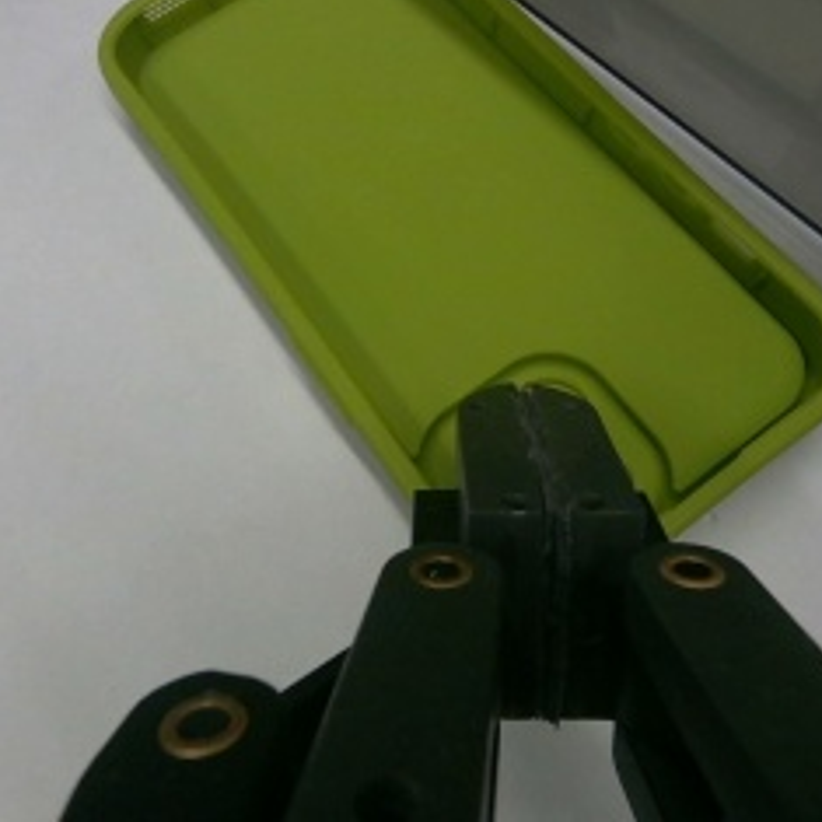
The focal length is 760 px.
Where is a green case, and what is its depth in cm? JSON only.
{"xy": [477, 236], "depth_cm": 14.7}
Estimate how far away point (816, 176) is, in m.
0.141
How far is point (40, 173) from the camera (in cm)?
16.1
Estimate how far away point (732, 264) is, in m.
0.140
